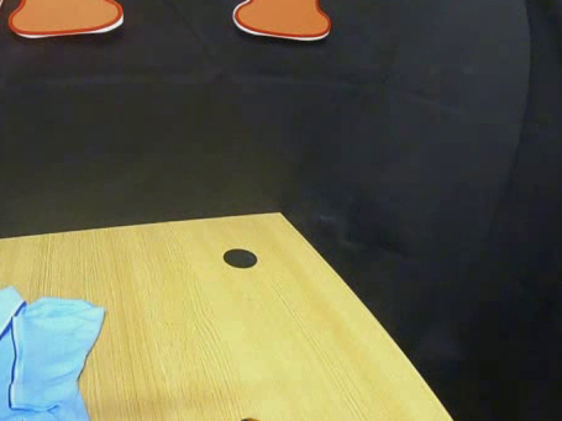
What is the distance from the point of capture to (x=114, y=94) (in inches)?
19.31

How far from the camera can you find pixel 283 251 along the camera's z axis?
63.4 centimetres

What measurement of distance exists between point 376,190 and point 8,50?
669 mm

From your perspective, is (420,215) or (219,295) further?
(420,215)

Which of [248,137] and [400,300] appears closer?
[248,137]

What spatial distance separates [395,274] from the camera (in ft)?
2.687

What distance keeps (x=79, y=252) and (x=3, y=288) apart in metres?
0.138

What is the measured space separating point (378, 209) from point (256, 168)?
0.270 metres

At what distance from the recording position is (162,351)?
15.41 inches

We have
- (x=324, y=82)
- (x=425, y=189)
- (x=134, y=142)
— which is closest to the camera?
(x=134, y=142)

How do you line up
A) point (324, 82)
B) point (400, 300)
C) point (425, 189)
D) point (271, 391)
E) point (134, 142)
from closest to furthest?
1. point (271, 391)
2. point (134, 142)
3. point (324, 82)
4. point (425, 189)
5. point (400, 300)

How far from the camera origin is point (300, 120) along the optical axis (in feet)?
2.128

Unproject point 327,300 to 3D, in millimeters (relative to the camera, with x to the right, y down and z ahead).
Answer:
(69, 134, 533)

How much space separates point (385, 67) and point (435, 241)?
0.381 meters

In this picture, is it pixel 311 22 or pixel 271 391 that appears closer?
pixel 271 391

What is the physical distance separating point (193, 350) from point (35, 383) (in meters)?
0.177

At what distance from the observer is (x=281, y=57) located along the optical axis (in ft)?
1.854

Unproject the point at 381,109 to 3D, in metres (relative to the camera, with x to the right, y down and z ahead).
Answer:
(0.196, -0.207, 0.697)

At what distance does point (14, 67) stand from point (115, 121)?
0.555 ft

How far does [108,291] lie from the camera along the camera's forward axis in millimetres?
465

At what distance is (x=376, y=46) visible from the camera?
2.024 feet

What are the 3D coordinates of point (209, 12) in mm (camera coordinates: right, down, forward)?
(-68, -308, 480)

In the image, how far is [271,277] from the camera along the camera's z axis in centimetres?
56.3
